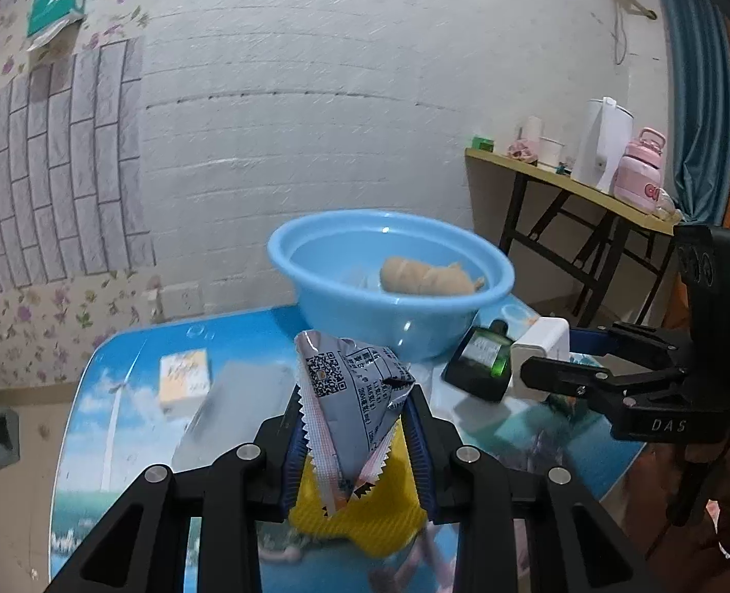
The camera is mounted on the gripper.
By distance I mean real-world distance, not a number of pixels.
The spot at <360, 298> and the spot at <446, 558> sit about 187 millimetres from each other.
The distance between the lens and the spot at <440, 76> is 711 millimetres.
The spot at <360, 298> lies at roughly 220 millimetres from the camera.
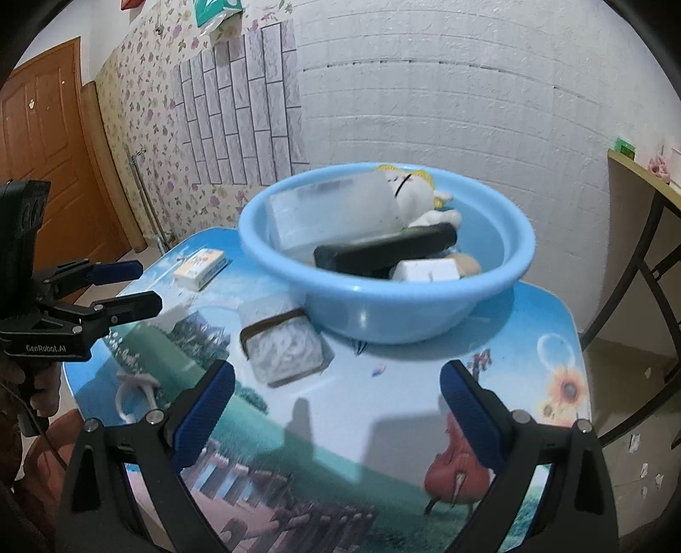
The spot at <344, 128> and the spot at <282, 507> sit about 789 millimetres from each other.
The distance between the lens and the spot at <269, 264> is 145 millimetres.
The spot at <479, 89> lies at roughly 423 millimetres from the camera.
